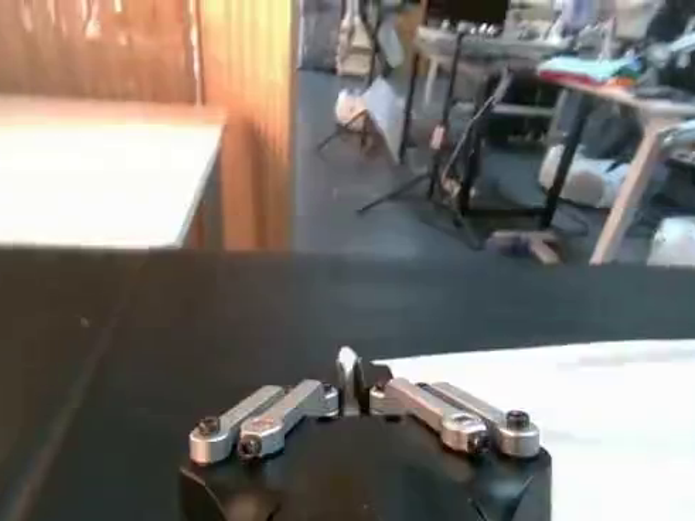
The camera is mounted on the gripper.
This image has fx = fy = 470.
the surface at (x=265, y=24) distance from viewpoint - 80 cm
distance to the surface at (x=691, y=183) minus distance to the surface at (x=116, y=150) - 228 cm
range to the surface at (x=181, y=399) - 31 cm
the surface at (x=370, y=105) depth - 313 cm
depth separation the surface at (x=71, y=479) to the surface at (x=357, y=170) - 280 cm
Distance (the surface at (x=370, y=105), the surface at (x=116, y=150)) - 263 cm
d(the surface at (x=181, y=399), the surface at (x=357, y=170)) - 283 cm
